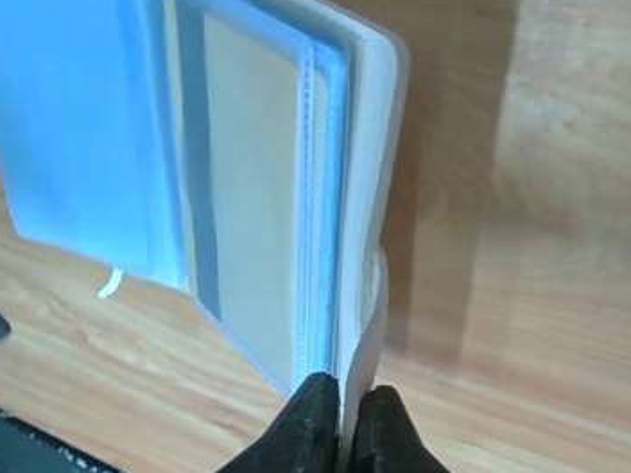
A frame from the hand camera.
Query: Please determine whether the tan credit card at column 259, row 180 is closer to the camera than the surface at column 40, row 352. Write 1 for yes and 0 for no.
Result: 1
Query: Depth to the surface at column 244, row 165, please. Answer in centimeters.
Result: Around 19.8 cm
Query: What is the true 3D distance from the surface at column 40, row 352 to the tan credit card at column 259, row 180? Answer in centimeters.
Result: Around 17.1 cm
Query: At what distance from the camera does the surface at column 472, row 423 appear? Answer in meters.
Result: Around 0.203 m
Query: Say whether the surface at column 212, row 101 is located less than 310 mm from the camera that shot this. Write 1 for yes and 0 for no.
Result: 1
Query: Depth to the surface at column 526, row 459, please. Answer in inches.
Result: Around 7.8 in
